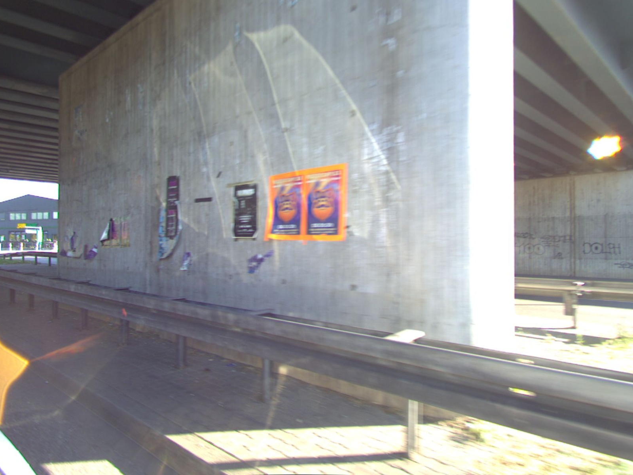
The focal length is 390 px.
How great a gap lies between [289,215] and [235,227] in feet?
2.70

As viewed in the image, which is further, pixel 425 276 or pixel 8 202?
pixel 8 202

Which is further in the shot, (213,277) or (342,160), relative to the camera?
(213,277)

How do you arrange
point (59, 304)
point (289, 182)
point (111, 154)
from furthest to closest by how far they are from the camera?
1. point (59, 304)
2. point (111, 154)
3. point (289, 182)

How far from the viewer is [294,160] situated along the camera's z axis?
386cm

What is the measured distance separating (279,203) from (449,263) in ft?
5.83

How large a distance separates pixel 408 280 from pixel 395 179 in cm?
79

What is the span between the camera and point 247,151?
4321 mm

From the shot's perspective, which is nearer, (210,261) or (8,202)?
(210,261)

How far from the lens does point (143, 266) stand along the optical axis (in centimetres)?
563

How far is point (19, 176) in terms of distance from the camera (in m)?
20.7

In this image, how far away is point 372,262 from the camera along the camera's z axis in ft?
10.8

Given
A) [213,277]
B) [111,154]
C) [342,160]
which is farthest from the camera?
[111,154]

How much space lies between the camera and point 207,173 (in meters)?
4.72

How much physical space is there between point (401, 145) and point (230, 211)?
2.14 metres

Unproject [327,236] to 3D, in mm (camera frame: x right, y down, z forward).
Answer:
(102, -9, 3590)

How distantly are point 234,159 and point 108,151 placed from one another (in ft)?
10.8

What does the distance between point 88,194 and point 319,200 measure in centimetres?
525

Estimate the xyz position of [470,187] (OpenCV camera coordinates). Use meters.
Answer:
(1.14, -0.36, 2.98)

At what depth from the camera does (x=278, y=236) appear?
396cm

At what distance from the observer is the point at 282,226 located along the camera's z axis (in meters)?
3.96

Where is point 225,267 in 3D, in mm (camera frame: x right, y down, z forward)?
(-1049, 334, 4506)

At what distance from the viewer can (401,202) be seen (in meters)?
3.17
